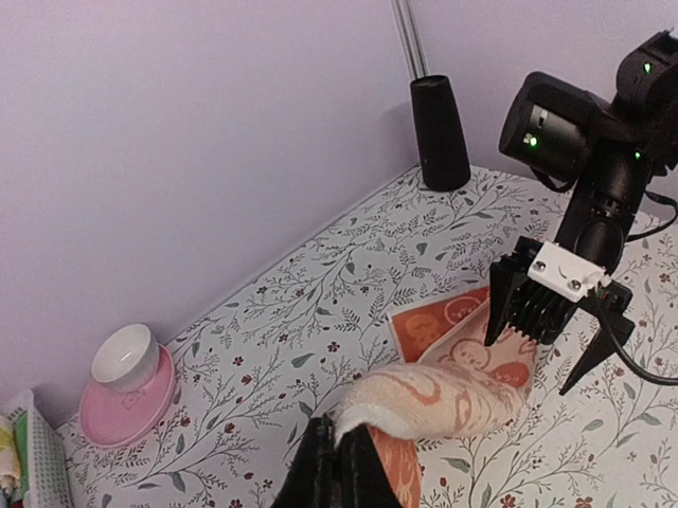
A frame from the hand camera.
Estimate, in the real 3D scene, the distance from point (146, 148) to point (638, 253). Answer in cm.
=> Around 74.1 centimetres.
Which is nearer in depth, point (638, 253) or point (527, 252)?
=> Point (527, 252).
Point (165, 262) is how far from the camera in cm?
=> Around 54.0 centimetres.
